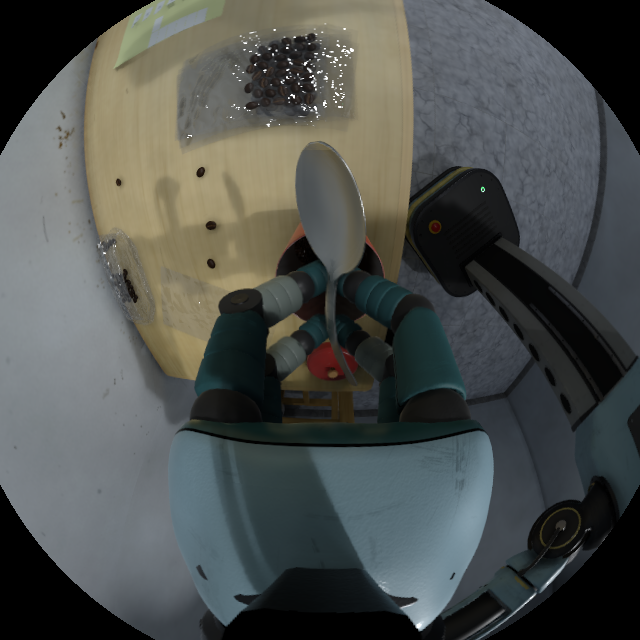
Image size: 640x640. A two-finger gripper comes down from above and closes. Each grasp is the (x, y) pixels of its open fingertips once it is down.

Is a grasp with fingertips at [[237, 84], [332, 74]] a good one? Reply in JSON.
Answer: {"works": true}

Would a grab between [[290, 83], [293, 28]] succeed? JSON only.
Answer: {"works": false, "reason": "finger_hits_object"}

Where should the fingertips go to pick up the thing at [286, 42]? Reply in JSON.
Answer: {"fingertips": [[240, 84], [328, 76]]}

